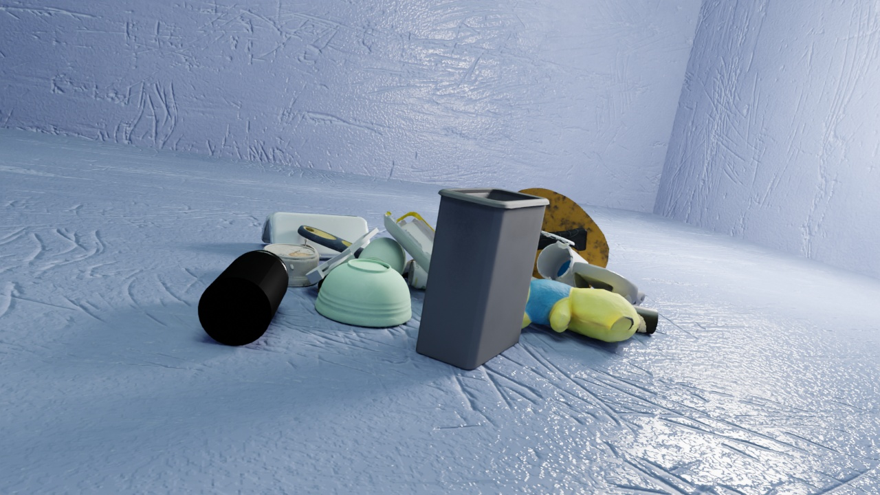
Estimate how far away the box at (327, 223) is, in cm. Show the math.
Opposite edges: (263, 226), (367, 232)
Physical size across the view ≈ 21.7 cm
Apparent size = √((367 - 263)² + (232 - 226)²) = 104 px
Focal length ≈ 630 px
Distance = focal length · physical size / apparent size = 630 · 21.7 / 104 = 131.5 cm
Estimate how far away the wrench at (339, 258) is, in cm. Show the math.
Opposite edges: (308, 281), (378, 228)
Physical size across the view ≈ 15.5 cm
Apparent size = √((378 - 308)² + (281 - 228)²) = 88 px
Distance = focal length · physical size / apparent size = 630 · 15.5 / 88 = 111.0 cm
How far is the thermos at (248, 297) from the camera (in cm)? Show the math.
Opposite edges: (209, 336), (283, 262)
Physical size across the view ≈ 14.0 cm
Apparent size = √((283 - 209)² + (336 - 262)²) = 105 px
Distance = focal length · physical size / apparent size = 630 · 14.0 / 105 = 84.0 cm
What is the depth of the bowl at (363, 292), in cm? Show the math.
Opposite edges: (314, 303), (411, 304)
Physical size across the view ≈ 14.8 cm
Apparent size = √((411 - 314)² + (304 - 303)²) = 97 px
Distance = focal length · physical size / apparent size = 630 · 14.8 / 97 = 96.1 cm
